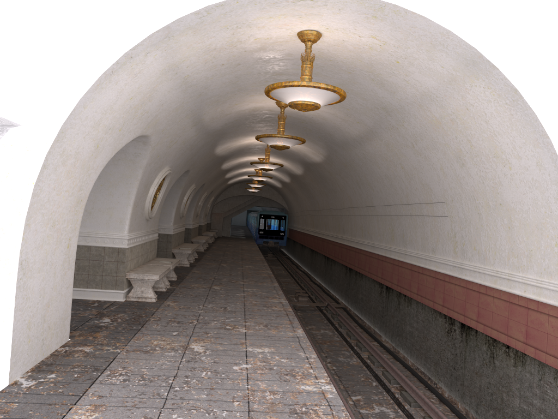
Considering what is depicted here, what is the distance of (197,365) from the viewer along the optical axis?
5474 millimetres

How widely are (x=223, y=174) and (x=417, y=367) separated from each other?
14520mm

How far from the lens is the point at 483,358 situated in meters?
7.02

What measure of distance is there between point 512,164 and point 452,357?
12.2 ft

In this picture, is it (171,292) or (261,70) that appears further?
(171,292)

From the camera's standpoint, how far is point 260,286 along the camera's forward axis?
11833 millimetres

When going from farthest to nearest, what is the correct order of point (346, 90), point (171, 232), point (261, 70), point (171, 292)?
point (171, 232) → point (171, 292) → point (346, 90) → point (261, 70)

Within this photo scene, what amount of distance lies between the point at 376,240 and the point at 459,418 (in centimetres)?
584

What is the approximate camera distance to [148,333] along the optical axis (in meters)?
6.73

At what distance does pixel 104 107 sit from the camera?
524cm

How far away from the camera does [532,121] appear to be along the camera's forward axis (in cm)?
507

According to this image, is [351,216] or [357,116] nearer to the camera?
[357,116]

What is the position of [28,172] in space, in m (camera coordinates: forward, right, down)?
(6.27, -3.26, -0.48)

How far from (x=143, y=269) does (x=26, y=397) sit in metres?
5.45

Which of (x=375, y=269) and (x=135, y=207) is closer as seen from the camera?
(x=135, y=207)

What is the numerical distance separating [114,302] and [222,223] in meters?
26.4

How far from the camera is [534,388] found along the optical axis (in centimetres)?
580

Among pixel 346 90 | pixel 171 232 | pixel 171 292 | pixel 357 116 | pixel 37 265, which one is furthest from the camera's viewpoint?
pixel 171 232

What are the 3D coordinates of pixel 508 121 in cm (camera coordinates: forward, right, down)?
(542, 258, -99)

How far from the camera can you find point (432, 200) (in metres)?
8.55

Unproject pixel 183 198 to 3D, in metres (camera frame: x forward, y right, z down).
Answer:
(15.86, -3.12, -0.37)

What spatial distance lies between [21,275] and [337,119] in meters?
6.85

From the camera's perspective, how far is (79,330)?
6583 millimetres
